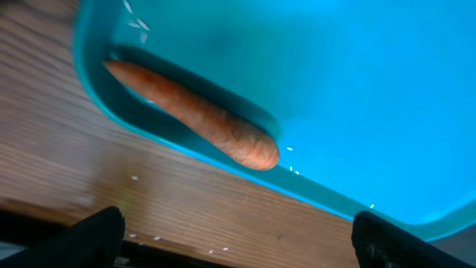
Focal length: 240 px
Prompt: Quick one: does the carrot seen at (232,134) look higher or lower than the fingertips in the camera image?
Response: higher

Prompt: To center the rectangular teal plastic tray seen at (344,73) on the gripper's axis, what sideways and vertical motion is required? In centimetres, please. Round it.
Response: 7 centimetres to the right, then 4 centimetres up

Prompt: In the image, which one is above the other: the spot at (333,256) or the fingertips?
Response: the fingertips

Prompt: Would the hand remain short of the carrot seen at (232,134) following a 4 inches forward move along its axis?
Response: no

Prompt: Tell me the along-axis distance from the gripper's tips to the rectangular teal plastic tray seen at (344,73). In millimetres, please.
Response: about 95 millimetres

